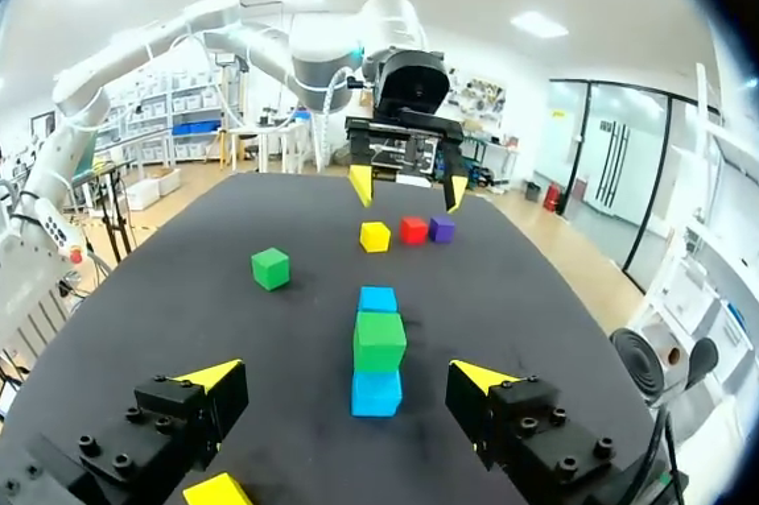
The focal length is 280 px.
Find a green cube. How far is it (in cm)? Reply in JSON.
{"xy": [379, 330], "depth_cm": 17.3}
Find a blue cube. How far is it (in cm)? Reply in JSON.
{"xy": [376, 297], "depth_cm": 24.9}
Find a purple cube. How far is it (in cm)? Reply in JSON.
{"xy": [441, 230], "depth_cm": 41.7}
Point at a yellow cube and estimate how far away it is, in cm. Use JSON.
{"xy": [372, 231], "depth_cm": 36.9}
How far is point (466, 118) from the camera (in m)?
3.861
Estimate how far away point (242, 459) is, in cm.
13.7
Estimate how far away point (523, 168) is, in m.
4.155
